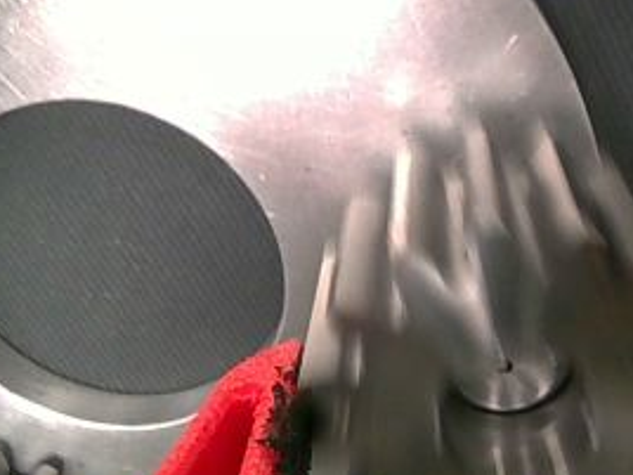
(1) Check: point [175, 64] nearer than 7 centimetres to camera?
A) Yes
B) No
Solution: B)
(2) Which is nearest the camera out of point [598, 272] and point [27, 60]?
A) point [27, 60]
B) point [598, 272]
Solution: B)
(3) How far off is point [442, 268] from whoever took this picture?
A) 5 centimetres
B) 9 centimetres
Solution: B)
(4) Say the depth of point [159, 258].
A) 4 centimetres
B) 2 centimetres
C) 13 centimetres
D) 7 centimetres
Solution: C)
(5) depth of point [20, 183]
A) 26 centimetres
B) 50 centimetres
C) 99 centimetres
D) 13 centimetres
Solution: D)
